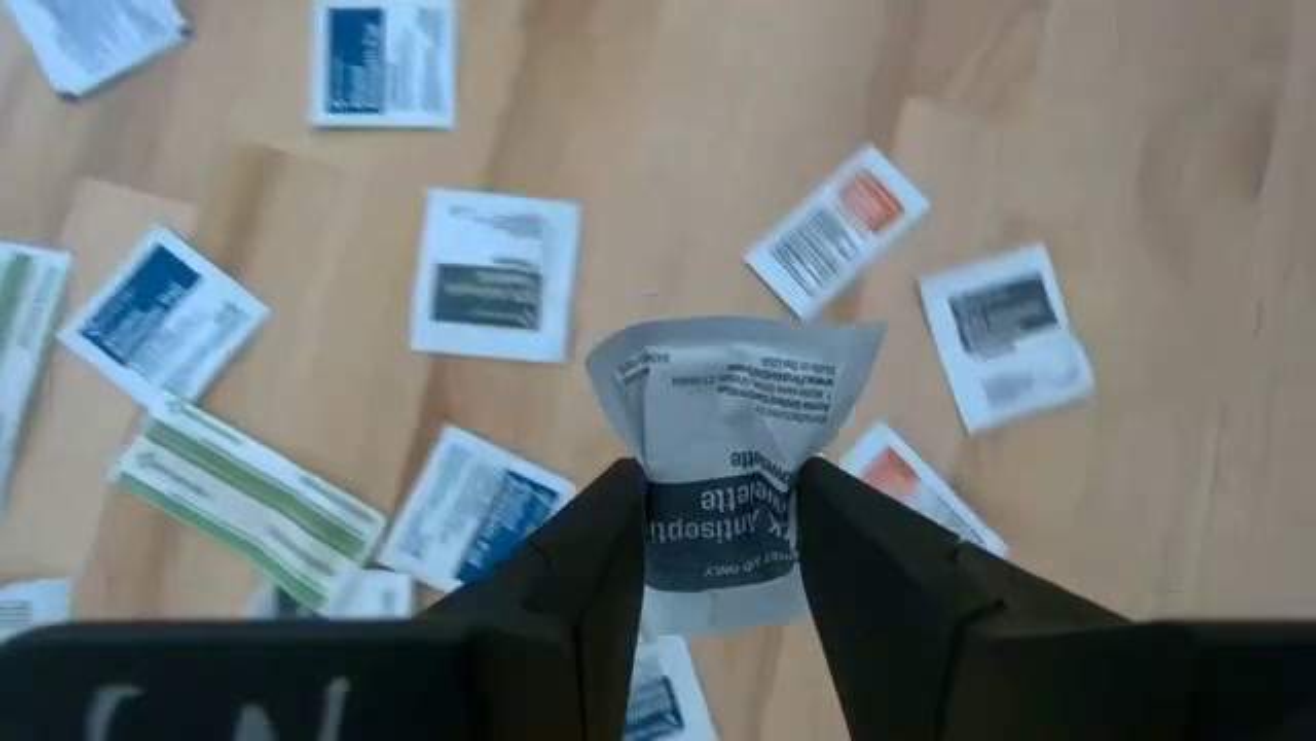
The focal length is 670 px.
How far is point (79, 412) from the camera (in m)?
0.219
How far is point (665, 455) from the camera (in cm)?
10.2
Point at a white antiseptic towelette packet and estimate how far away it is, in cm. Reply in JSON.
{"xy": [194, 466], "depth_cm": 21.9}
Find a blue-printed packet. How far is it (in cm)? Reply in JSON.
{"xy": [385, 40], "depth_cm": 23.5}
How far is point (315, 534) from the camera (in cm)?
21.8
